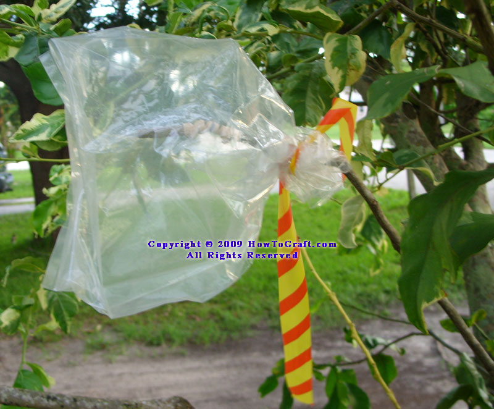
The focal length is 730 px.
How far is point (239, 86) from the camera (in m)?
0.47
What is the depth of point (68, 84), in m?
0.45
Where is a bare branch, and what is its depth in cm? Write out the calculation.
Position in the image: (375, 209)
Edge pixels: (349, 170), (400, 250)
Span in pixels = √((400 − 349)² + (250 − 170)²) = 95 px
Real span ≈ 6.5 cm
Depth = focal length × real span / span in pixels = 730 × 6.5 / 95 = 49.9 cm
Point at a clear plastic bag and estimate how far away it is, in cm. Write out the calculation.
Position in the image: (162, 166)
Edge pixels: (142, 309), (180, 37)
Span in pixels = √((180 − 142)² + (309 − 37)²) = 275 px
Real span ≈ 17.2 cm
Depth = focal length × real span / span in pixels = 730 × 17.2 / 275 = 45.7 cm
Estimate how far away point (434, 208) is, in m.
0.46
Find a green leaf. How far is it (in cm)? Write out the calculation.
Position in the image: (394, 91)
Edge pixels: (365, 117), (438, 65)
Span in pixels = √((438 − 365)² + (117 − 65)²) = 90 px
Real span ≈ 5.2 cm
Depth = focal length × real span / span in pixels = 730 × 5.2 / 90 = 42.2 cm
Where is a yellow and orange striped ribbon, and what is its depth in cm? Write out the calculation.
Position in the image: (297, 271)
Edge pixels: (292, 395), (334, 98)
Span in pixels = √((334 − 292)² + (395 − 98)²) = 300 px
Real span ≈ 18.8 cm
Depth = focal length × real span / span in pixels = 730 × 18.8 / 300 = 45.7 cm
